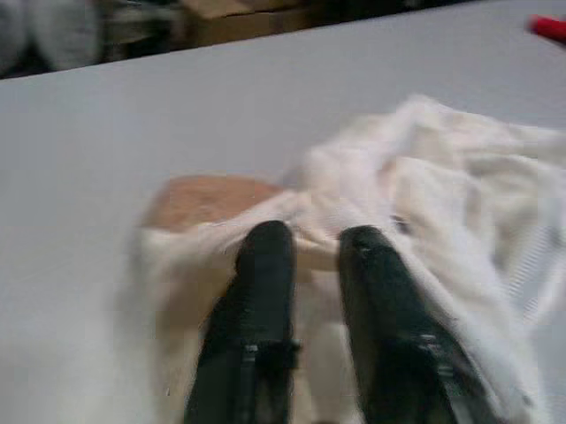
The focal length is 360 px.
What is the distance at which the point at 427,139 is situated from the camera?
0.26m

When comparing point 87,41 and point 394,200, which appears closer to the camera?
point 394,200

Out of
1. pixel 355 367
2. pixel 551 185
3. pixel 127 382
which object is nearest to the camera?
pixel 355 367

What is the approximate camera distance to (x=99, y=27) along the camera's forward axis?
0.93m

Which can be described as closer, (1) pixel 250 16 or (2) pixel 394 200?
(2) pixel 394 200

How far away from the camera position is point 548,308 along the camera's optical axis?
0.679 feet

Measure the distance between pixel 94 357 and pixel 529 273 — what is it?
0.25 metres

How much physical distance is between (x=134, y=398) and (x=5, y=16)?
1055mm

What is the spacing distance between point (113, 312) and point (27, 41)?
1.03 m

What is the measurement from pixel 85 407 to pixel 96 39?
1042 millimetres

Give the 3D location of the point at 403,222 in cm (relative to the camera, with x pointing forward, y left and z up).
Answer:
(19.2, -6.5, -0.3)

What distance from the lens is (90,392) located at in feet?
0.56

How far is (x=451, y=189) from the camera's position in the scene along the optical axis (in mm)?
223

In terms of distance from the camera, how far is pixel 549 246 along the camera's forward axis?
229 millimetres

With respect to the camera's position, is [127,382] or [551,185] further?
[551,185]

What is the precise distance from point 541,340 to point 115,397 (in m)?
0.22

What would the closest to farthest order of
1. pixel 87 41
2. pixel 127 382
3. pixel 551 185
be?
pixel 127 382
pixel 551 185
pixel 87 41

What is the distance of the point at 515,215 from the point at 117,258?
0.860 ft

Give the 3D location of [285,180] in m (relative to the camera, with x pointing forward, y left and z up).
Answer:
(0.287, -0.001, 0.028)

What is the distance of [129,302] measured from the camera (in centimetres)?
20.4

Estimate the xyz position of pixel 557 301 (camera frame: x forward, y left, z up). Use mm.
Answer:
(212, -165, -51)

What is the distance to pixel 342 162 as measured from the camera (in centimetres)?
20.5

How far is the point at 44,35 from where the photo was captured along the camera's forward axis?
3.029 ft
